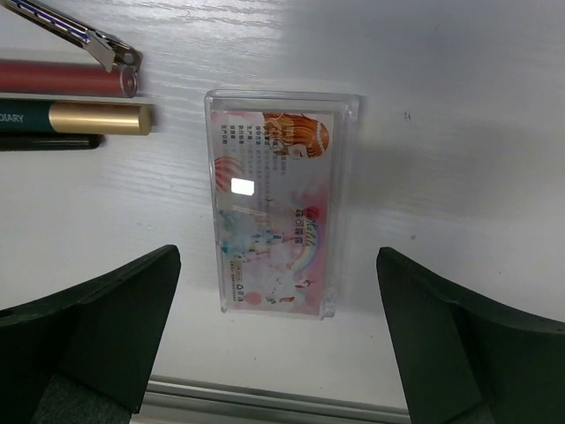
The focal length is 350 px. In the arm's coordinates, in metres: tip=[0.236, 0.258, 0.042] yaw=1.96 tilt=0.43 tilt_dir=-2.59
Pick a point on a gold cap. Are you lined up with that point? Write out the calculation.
Gold cap: pixel (80, 117)
Spot straight below the gripper: (281, 231)
Error right in the image ≈ -0.086 m
Error up in the image ≈ 0.054 m
Image right, in the arm's axes = (cos(yaw), sin(yaw)) = (cos(1.96), sin(1.96)) = (-0.379, 0.925)
Image up, in the arm's axes = (-sin(yaw), cos(yaw)) = (-0.925, -0.379)
Move = error right * image right + error up * image up = -0.086 * (-0.379, 0.925) + 0.054 * (-0.925, -0.379) = (-0.017, -0.100) m
Target = tip + move = (0.236, 0.258) + (-0.017, -0.100) = (0.219, 0.158) m
Distance to move = sqrt((-0.017)^2 + (-0.100)^2) = 0.101 m
Lined up (within 0.02 m)? 0.101 >= 0.02, so no
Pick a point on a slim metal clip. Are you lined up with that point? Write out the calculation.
Slim metal clip: pixel (71, 26)
Spot straight below the gripper: (281, 231)
Error right in the image ≈ -0.084 m
Error up in the image ≈ 0.088 m
Image right, in the arm's axes = (cos(yaw), sin(yaw)) = (cos(1.96), sin(1.96)) = (-0.379, 0.925)
Image up, in the arm's axes = (-sin(yaw), cos(yaw)) = (-0.925, -0.379)
Move = error right * image right + error up * image up = -0.084 * (-0.379, 0.925) + 0.088 * (-0.925, -0.379) = (-0.050, -0.111) m
Target = tip + move = (0.236, 0.258) + (-0.050, -0.111) = (0.186, 0.147) m
Distance to move = sqrt((-0.050)^2 + (-0.111)^2) = 0.122 m
Lined up (within 0.02 m)? 0.122 >= 0.02, so no
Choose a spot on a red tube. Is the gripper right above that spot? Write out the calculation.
Red tube: pixel (66, 79)
Spot straight below the gripper: (281, 231)
Error right in the image ≈ -0.089 m
Error up in the image ≈ 0.069 m
Image right, in the arm's axes = (cos(yaw), sin(yaw)) = (cos(1.96), sin(1.96)) = (-0.379, 0.925)
Image up, in the arm's axes = (-sin(yaw), cos(yaw)) = (-0.925, -0.379)
Move = error right * image right + error up * image up = -0.089 * (-0.379, 0.925) + 0.069 * (-0.925, -0.379) = (-0.030, -0.108) m
Target = tip + move = (0.236, 0.258) + (-0.030, -0.108) = (0.206, 0.150) m
Distance to move = sqrt((-0.030)^2 + (-0.108)^2) = 0.112 m
Lined up (within 0.02 m)? 0.112 >= 0.02, so no
